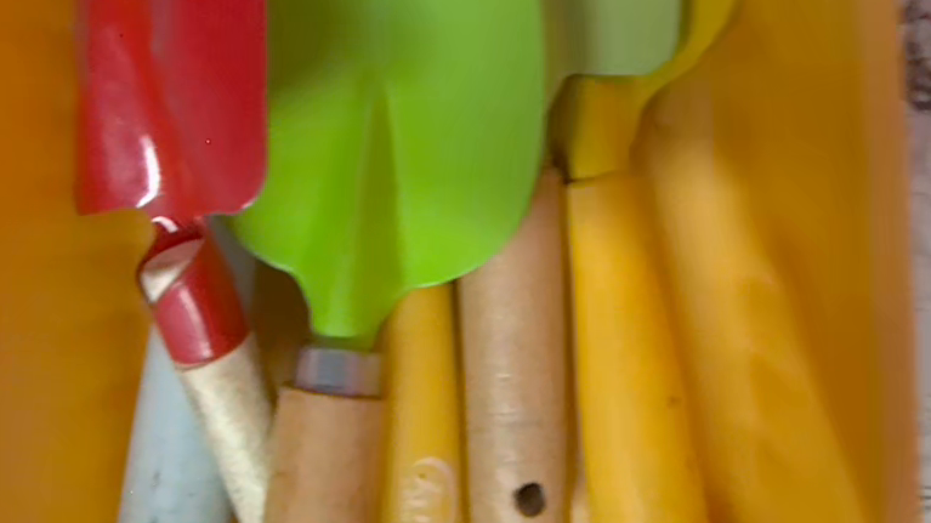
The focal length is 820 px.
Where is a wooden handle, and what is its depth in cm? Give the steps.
Location: (516, 314)
Opposite edges: (464, 371), (566, 367)
Size in pixels = sqrt((566 - 464)^2 + (371 - 367)^2) = 102 px
Real size ≈ 2.1 cm
Depth = focal length * real size / size in pixels = 820 * 2.1 / 102 = 16.9 cm
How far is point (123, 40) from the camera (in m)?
0.15
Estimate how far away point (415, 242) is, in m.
0.17
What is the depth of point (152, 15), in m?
0.15
